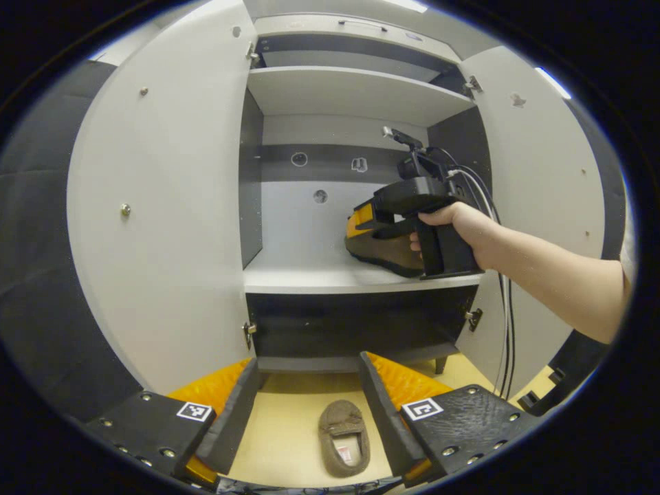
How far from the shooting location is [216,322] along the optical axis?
0.726ft

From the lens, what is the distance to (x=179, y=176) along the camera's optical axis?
144mm

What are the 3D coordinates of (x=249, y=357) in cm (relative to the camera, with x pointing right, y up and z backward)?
(-14.0, -22.7, -33.1)

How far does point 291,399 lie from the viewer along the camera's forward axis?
0.388 metres

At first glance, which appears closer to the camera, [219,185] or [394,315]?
[219,185]

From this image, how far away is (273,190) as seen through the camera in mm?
527

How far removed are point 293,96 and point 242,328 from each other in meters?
0.555

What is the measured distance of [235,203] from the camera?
11.26 inches

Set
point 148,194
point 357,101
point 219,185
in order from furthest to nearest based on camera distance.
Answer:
1. point 357,101
2. point 219,185
3. point 148,194

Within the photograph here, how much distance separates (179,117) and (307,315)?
57.8 cm

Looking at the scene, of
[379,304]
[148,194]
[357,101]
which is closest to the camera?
[148,194]

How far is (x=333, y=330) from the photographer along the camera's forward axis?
51.7 cm

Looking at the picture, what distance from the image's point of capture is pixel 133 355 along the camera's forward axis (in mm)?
80

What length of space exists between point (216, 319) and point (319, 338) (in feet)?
1.048

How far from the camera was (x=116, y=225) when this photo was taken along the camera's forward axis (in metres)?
0.080

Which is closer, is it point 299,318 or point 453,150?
point 453,150

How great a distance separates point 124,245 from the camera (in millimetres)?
88

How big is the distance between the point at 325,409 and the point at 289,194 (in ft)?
1.951

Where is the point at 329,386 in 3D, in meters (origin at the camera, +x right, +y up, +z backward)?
(0.012, -0.386, -0.441)

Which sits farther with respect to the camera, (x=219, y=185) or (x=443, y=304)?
(x=443, y=304)

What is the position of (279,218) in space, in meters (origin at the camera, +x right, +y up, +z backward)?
(-0.128, 0.085, -0.546)

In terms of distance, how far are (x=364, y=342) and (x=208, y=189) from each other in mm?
471

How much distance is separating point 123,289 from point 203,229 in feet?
0.405
